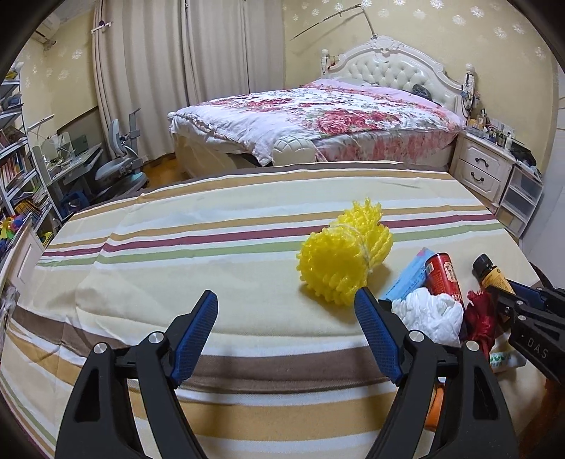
Operator: What's the camera depth reading for point (277, 362)?
Robot: 4.7 in
Operator: How far back from the lens is point (300, 265)?
Robot: 6.0 in
Operator: In terms of depth, which comes first from the camera: point (153, 175) or point (422, 257)?
Robot: point (422, 257)
Operator: Does point (223, 386) appear deeper in the image than point (220, 271)? Answer yes or no.
Robot: no
Operator: How far is point (262, 183) from where the picture was taken?
Robot: 11.1 in
Operator: What's the 3D distance point (277, 362) to point (262, 183)?
Robot: 8.7 in
Operator: What is the distance between point (422, 257) and point (153, 175), measured point to point?
Robot: 99.7 in
